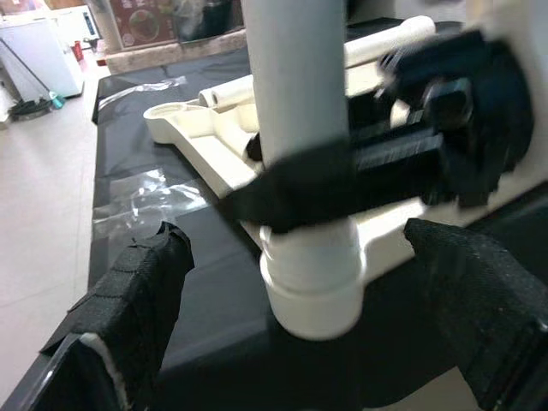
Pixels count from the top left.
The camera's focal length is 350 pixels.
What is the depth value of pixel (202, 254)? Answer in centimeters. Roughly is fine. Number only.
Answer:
27
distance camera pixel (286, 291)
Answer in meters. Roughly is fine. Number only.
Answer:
0.19
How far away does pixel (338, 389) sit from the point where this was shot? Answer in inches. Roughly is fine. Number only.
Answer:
10
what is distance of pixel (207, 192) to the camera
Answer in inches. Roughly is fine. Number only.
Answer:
14
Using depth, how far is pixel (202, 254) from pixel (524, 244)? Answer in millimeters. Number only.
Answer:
249
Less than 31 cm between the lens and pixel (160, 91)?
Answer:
no
